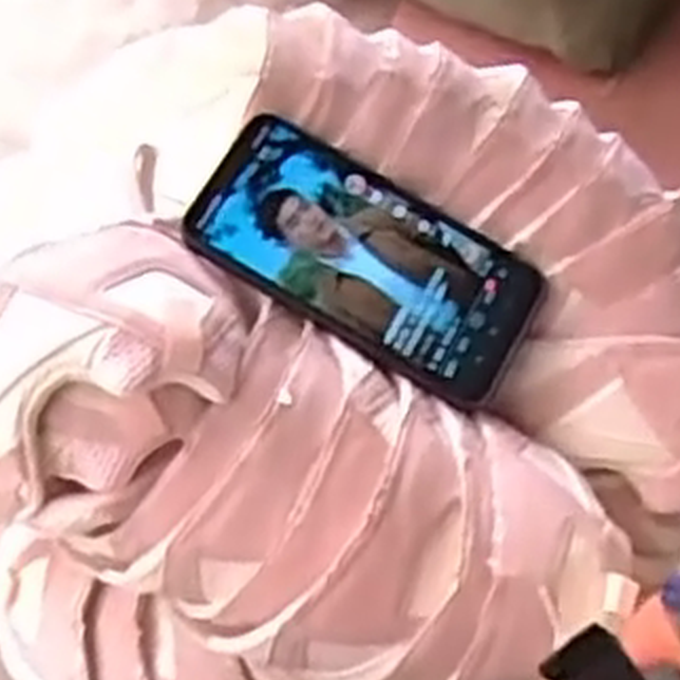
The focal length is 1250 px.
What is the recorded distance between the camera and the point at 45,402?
53.2 centimetres

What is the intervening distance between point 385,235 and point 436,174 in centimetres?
4.3

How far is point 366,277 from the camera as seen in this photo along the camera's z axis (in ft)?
1.94

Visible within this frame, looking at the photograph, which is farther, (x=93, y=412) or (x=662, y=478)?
(x=662, y=478)

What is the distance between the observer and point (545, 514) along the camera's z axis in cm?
55.8

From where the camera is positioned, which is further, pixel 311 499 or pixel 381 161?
pixel 381 161

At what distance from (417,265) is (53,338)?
0.17m

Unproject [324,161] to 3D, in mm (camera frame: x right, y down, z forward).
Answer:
(-8, -86, 603)

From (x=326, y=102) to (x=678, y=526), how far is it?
0.946 feet

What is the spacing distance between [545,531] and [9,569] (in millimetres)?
321

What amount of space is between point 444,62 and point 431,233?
0.317 ft

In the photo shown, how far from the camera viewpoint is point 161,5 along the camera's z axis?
133.4cm

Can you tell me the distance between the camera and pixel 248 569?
0.55 m

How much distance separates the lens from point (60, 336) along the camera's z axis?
0.53 meters

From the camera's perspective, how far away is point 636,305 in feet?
2.01

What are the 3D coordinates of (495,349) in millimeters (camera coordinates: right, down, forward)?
(73, 4, 592)

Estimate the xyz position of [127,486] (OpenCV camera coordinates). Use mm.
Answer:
(-89, 60, 553)

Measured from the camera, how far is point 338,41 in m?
0.64

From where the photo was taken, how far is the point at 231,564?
0.55 m

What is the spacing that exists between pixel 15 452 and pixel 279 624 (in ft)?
0.42
